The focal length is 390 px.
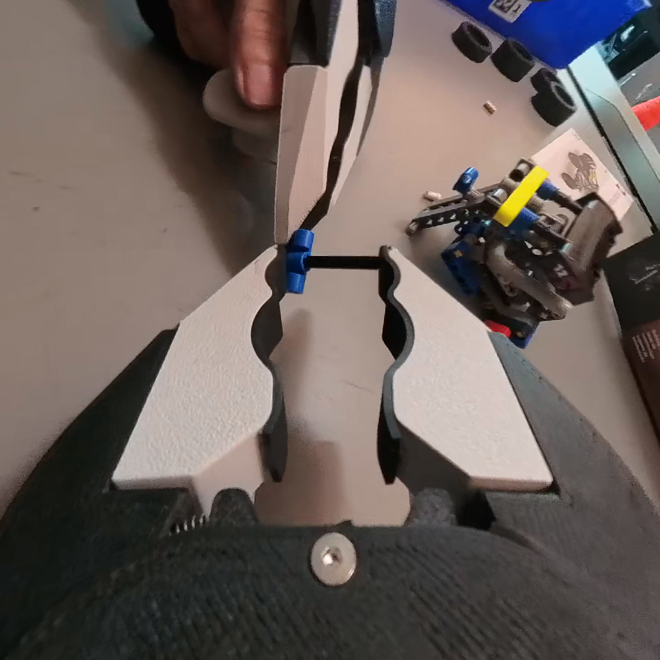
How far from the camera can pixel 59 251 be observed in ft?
0.456

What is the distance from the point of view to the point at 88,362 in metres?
0.133

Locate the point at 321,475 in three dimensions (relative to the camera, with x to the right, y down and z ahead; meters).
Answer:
(-0.003, 0.054, 0.158)

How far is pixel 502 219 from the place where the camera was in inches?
7.06

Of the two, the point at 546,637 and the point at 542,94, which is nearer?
the point at 546,637

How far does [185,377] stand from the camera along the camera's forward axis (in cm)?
8.2

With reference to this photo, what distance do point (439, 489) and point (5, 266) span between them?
0.149 meters

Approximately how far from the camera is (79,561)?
0.057 metres

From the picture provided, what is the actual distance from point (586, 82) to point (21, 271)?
0.713 m

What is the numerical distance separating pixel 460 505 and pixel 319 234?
0.507 ft

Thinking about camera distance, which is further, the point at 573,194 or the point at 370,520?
the point at 573,194

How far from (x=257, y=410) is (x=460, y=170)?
0.273m

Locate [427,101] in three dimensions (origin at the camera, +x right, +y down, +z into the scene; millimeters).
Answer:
(79, -187, 300)

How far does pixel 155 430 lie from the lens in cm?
7.2

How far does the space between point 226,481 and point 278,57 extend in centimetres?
14.6

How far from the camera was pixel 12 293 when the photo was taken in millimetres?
128

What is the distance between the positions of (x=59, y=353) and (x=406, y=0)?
0.439m

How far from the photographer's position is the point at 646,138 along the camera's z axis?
56.3cm

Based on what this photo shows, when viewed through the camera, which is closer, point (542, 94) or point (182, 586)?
point (182, 586)

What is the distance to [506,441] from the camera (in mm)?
71

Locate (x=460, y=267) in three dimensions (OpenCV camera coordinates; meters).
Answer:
(0.072, -0.036, 0.215)

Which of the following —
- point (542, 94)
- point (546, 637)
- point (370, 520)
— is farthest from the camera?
point (542, 94)

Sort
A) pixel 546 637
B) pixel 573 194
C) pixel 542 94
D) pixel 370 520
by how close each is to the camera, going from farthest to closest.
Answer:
pixel 542 94
pixel 573 194
pixel 370 520
pixel 546 637
